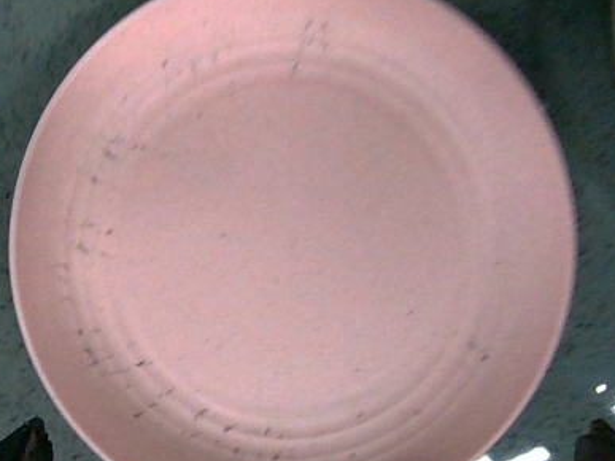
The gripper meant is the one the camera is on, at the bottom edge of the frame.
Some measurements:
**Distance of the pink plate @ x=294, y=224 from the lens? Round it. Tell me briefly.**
Approximately 11 inches.

